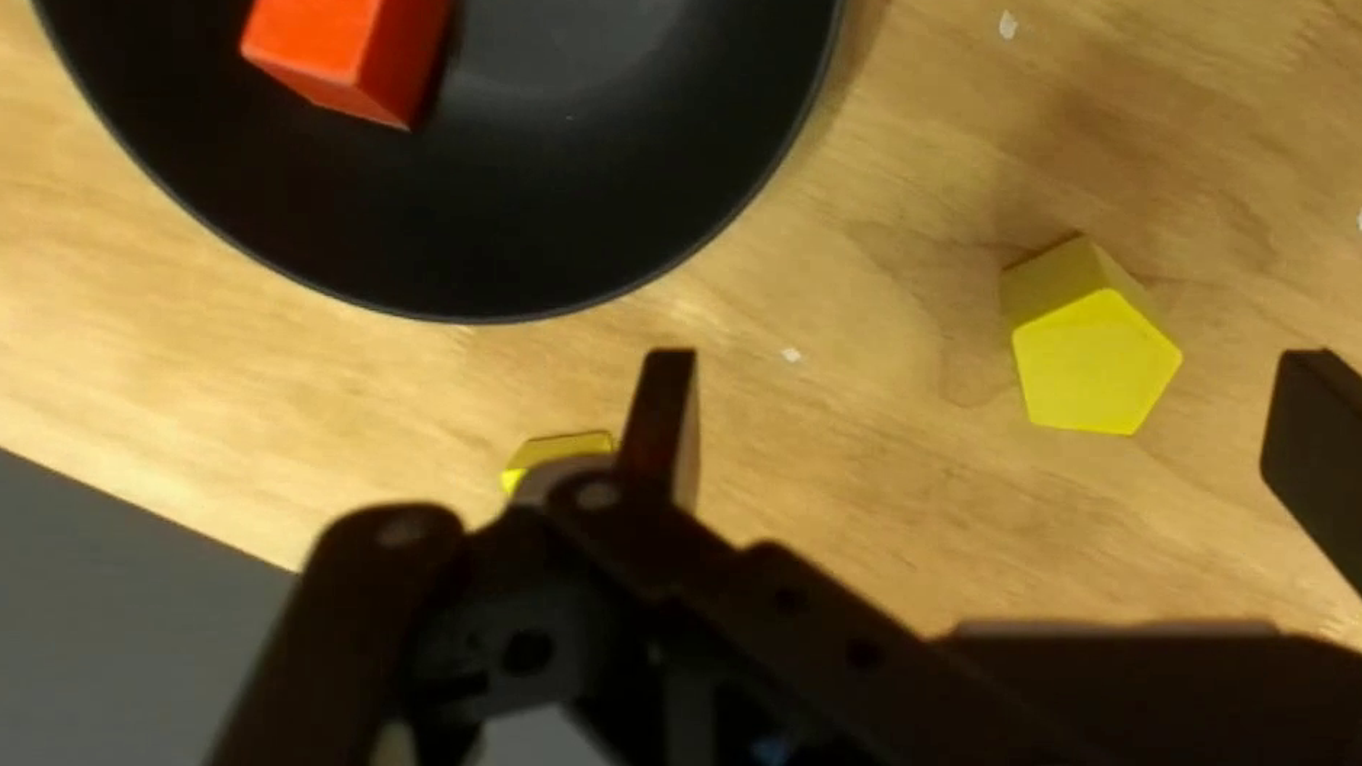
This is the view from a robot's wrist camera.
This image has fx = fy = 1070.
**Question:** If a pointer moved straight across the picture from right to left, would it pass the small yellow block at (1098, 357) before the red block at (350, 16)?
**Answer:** yes

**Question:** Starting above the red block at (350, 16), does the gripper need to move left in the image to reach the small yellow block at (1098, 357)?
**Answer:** no

